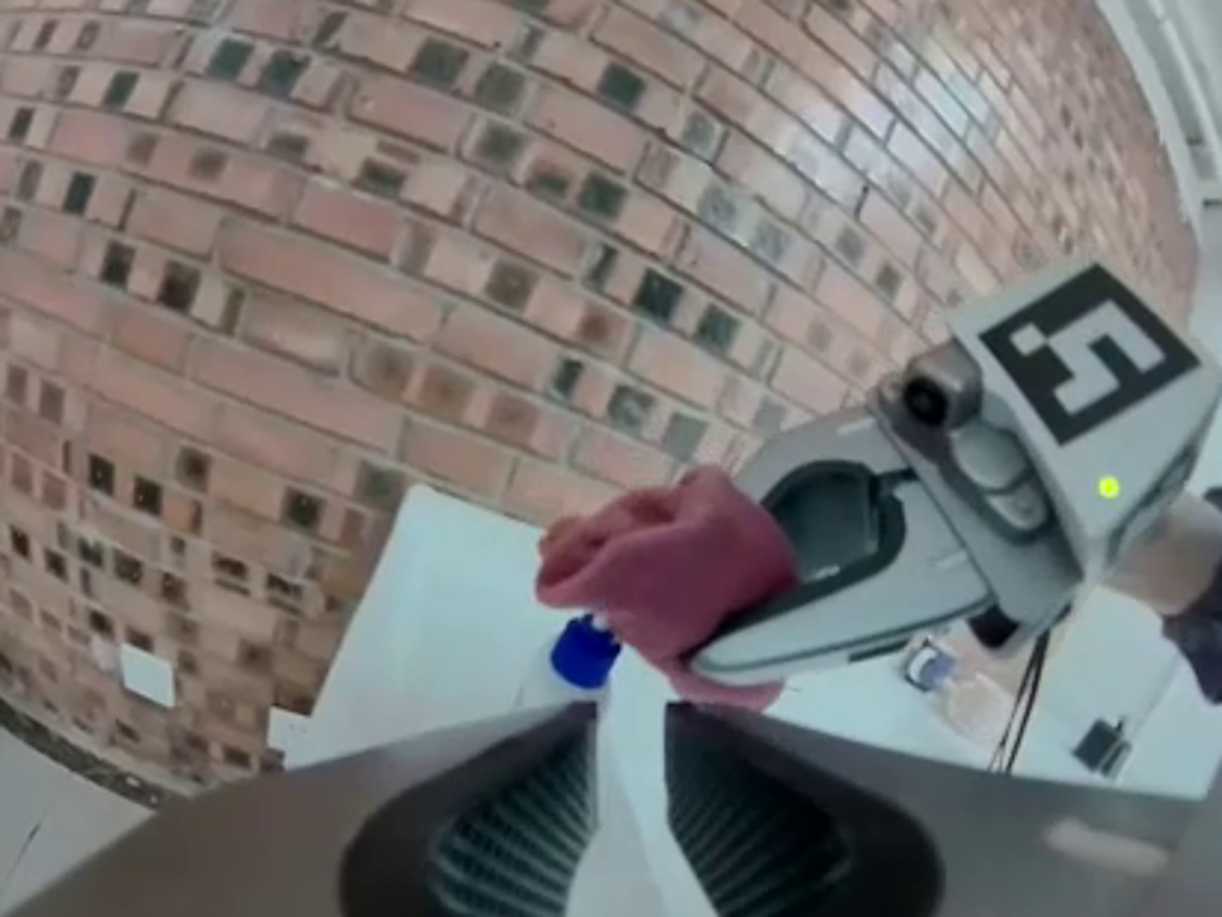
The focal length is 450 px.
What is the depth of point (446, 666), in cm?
31.8
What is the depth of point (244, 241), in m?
0.337
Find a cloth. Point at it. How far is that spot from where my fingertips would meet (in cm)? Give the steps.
Where the fingertips would meet: pixel (650, 701), depth ≈ 11.0 cm
Cloth: pixel (677, 559), depth ≈ 12.8 cm
Ahead = object depth − fingertip depth = 12.8 − 11.0 = 1.8 cm
Right of the fingertips ≈ 0.9 cm
Down from the fingertips ≈ -3.5 cm
Distance = √(ahead² + right² + down²) = √(1.8² + 0.9² + (-3.5)²) = 4.0 cm
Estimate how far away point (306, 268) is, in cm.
36.3
